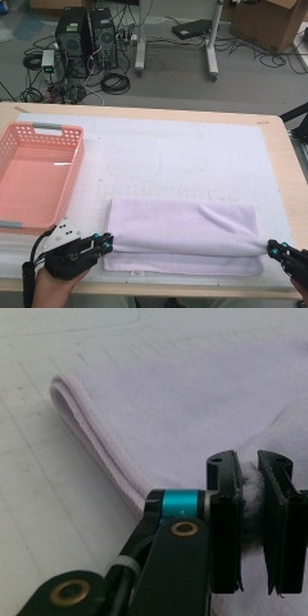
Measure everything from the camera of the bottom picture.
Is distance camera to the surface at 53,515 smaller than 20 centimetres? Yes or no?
yes

